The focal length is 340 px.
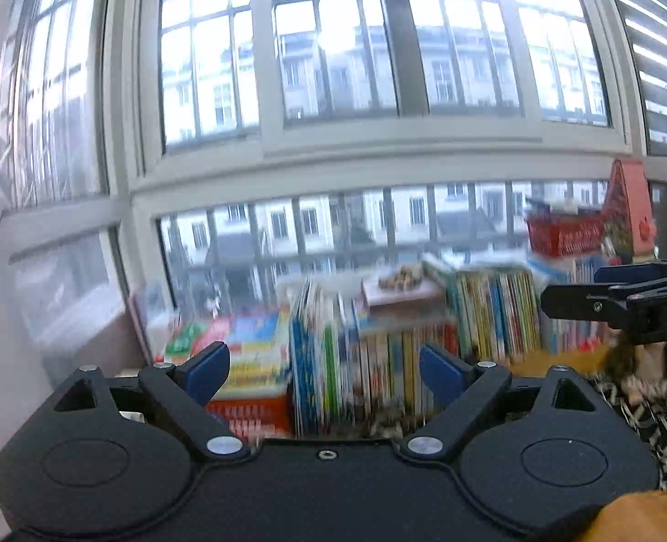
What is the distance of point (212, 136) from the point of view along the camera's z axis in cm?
82.7

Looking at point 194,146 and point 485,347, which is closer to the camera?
point 485,347

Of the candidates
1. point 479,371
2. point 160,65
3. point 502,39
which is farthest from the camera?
point 160,65

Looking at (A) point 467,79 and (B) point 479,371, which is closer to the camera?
(B) point 479,371

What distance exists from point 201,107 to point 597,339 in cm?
123.0

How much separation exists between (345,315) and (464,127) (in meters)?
0.505

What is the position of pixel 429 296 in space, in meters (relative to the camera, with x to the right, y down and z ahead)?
(0.198, 0.053, 0.689)

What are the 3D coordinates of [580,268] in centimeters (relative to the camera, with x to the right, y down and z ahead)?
(58.5, -0.2, 66.1)

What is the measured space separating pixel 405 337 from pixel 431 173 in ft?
1.262

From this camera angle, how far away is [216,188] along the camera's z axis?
0.784 m

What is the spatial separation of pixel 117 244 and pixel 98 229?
0.097 m

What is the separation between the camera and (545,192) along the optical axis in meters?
0.822

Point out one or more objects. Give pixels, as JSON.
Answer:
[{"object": "big barred window", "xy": [329, 112]}]

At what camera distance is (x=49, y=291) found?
0.500 m

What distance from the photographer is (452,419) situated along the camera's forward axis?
6.7cm

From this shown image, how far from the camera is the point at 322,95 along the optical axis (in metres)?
0.726

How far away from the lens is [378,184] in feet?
2.561

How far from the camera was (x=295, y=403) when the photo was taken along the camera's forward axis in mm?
679
